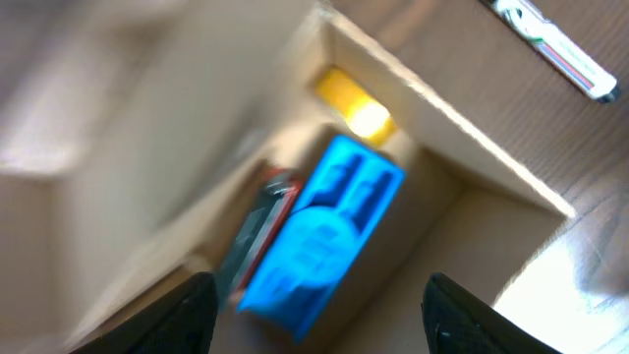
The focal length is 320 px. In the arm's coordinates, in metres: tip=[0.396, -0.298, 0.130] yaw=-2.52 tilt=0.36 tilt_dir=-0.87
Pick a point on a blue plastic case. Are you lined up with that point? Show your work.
Blue plastic case: pixel (344, 201)
Spot straight below the gripper: (320, 212)
Error right in the picture ≈ 0.016 m
Error up in the picture ≈ 0.007 m
Picture right, in the arm's axes = (cos(yaw), sin(yaw)) = (cos(-2.52), sin(-2.52)) = (-0.813, -0.582)
Picture up, in the arm's axes = (-sin(yaw), cos(yaw)) = (0.582, -0.813)
Move = error right * picture right + error up * picture up = 0.016 * (-0.813, -0.582) + 0.007 * (0.582, -0.813) = (-0.009, -0.015) m
New position = tip + move = (0.396, -0.298) + (-0.009, -0.015) = (0.387, -0.313) m
Length of the move = sqrt((-0.009)^2 + (-0.015)^2) = 0.017 m
Lined up (within 0.02 m)? 0.017 < 0.02, so yes
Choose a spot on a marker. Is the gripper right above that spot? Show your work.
Marker: pixel (573, 64)
Spot straight below the gripper: (320, 212)
Error right in the picture ≈ 0.160 m
Error up in the picture ≈ 0.097 m
Picture right, in the arm's axes = (cos(yaw), sin(yaw)) = (cos(-2.52), sin(-2.52)) = (-0.813, -0.582)
Picture up, in the arm's axes = (-sin(yaw), cos(yaw)) = (0.582, -0.813)
Move = error right * picture right + error up * picture up = 0.160 * (-0.813, -0.582) + 0.097 * (0.582, -0.813) = (-0.074, -0.172) m
New position = tip + move = (0.396, -0.298) + (-0.074, -0.172) = (0.322, -0.470) m
Length of the move = sqrt((-0.074)^2 + (-0.172)^2) = 0.187 m
Lined up (within 0.02 m)? 0.187 >= 0.02, so no
